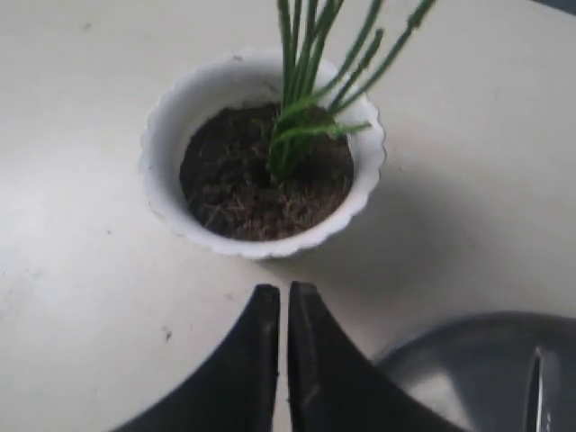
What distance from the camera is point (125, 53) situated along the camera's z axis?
35.8 cm

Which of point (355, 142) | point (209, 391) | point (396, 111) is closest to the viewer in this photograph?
point (209, 391)

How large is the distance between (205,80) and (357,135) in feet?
0.280

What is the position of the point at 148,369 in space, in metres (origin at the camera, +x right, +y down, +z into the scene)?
(-0.081, 0.101, 0.264)

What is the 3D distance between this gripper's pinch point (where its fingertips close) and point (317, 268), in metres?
0.162

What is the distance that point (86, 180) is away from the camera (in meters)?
0.316

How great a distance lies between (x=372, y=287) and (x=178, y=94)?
160 mm

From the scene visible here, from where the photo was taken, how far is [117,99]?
341 millimetres

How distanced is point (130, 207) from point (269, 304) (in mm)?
229

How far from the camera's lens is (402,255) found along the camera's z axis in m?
0.280

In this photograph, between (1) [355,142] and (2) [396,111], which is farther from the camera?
(2) [396,111]

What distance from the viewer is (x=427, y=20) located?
13.75 inches

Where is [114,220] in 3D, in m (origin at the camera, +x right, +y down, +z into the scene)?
(-0.117, 0.014, 0.303)

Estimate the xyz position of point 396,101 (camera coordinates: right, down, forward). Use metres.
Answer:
(0.080, -0.071, 0.324)

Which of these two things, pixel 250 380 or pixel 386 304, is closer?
pixel 250 380

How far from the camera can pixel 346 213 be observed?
203 millimetres

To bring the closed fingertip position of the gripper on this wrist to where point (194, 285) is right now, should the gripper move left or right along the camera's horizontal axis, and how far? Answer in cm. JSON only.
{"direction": "left", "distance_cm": 5.8}

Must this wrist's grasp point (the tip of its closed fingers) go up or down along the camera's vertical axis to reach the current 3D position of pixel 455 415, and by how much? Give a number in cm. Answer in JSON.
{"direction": "down", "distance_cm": 8.4}

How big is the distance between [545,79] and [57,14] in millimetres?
392

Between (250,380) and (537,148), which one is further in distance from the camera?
(537,148)

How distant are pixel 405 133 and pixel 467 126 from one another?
43 mm

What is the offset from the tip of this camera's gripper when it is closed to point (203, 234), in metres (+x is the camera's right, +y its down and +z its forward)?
(-0.039, -0.015, 0.088)

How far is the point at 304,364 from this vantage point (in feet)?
0.260

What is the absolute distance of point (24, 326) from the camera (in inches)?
10.98

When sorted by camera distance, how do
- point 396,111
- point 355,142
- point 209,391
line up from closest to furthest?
point 209,391
point 355,142
point 396,111

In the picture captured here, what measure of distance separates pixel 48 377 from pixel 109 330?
4.2cm

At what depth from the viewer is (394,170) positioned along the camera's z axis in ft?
0.993
